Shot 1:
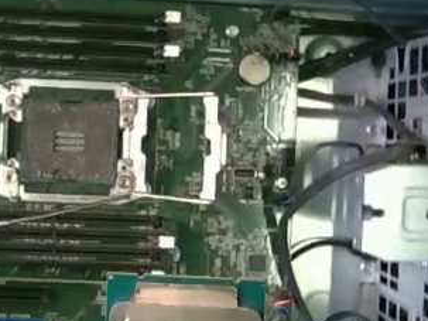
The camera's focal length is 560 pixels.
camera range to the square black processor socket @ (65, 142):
33.8 centimetres
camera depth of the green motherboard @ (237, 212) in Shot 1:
36.3 centimetres
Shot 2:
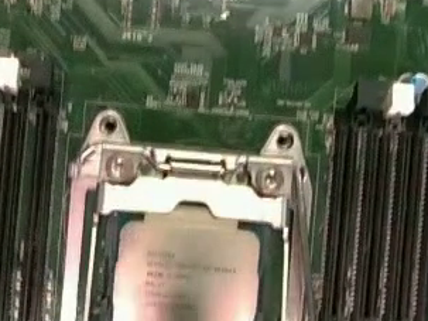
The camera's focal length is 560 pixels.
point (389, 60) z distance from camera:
18.6 centimetres
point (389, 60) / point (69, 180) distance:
10.9 centimetres
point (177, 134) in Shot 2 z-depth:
17.9 centimetres
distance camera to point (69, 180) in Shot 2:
17.3 centimetres
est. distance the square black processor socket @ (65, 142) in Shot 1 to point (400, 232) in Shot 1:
19.5 centimetres
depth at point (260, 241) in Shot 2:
17.8 centimetres
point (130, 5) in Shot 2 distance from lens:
17.6 centimetres
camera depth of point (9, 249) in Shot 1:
33.6 centimetres
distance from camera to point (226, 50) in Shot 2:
18.0 centimetres
